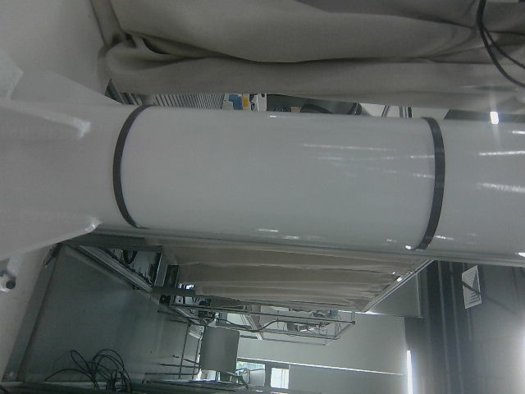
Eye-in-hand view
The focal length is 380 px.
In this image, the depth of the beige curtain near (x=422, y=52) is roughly 0.662 meters.
